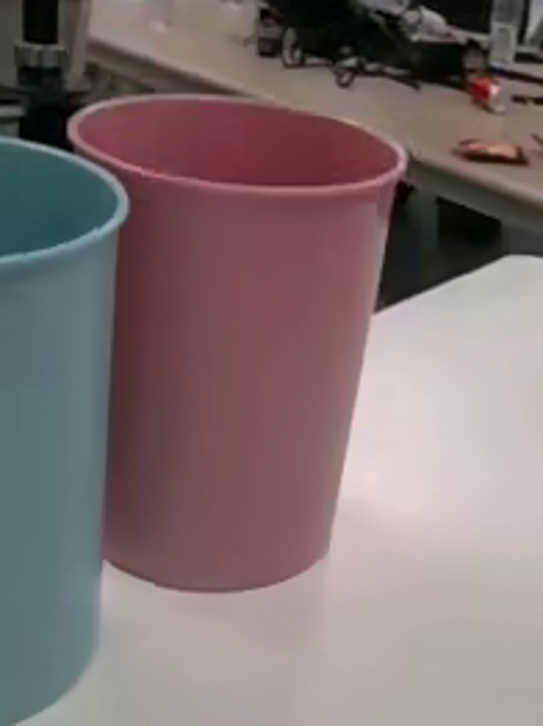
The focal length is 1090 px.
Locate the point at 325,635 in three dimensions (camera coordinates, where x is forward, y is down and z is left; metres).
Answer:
(0.551, 0.141, -0.028)

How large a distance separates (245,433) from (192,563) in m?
0.083

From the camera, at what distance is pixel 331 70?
232.8 cm

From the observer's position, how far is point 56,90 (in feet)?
3.236

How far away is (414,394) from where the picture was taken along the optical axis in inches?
31.80

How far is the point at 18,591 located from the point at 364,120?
5.422 feet

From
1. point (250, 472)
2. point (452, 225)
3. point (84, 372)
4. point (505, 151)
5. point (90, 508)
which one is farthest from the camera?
point (452, 225)

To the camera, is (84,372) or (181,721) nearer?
(84,372)

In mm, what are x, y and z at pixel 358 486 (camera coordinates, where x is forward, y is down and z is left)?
(688, 79, -55)

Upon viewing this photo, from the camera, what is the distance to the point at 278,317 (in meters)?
0.504

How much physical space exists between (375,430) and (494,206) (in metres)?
1.042

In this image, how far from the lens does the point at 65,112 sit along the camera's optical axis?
98.2cm

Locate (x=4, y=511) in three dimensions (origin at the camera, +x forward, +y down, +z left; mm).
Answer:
(421, 58, 104)

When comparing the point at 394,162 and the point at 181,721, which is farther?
the point at 394,162

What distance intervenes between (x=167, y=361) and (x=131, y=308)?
0.029m

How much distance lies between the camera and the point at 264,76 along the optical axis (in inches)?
88.14

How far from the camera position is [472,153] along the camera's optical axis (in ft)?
5.912

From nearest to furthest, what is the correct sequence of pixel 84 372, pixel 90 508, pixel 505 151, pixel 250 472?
pixel 84 372 < pixel 90 508 < pixel 250 472 < pixel 505 151

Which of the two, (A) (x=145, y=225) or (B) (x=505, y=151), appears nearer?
(A) (x=145, y=225)

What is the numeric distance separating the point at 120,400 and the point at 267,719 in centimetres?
16.9

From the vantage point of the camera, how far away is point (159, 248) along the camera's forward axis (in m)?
0.490

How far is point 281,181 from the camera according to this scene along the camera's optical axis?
619 millimetres

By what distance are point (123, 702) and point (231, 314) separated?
7.35 inches
